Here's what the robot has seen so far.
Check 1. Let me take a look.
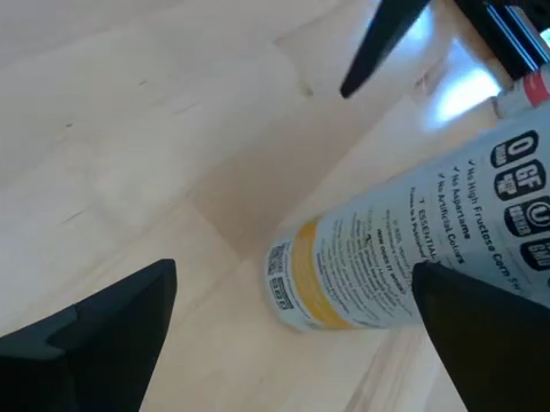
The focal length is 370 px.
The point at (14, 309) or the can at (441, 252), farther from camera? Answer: point at (14, 309)
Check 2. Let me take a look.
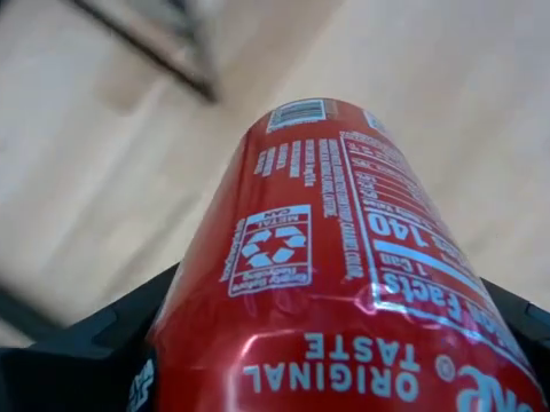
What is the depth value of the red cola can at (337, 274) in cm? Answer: 6.1
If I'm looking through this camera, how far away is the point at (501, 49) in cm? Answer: 36.0
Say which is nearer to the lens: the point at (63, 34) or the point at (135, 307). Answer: point at (135, 307)
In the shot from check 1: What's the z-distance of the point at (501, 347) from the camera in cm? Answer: 7.5
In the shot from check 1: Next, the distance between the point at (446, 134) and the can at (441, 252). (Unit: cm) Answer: 26.9
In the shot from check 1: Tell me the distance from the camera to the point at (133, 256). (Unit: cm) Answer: 16.6
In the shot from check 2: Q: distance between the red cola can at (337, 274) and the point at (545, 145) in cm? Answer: 40.2
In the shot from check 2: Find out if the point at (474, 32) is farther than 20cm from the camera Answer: yes
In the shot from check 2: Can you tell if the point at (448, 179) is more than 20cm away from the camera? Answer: yes
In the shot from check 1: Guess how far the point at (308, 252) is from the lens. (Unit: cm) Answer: 16.1
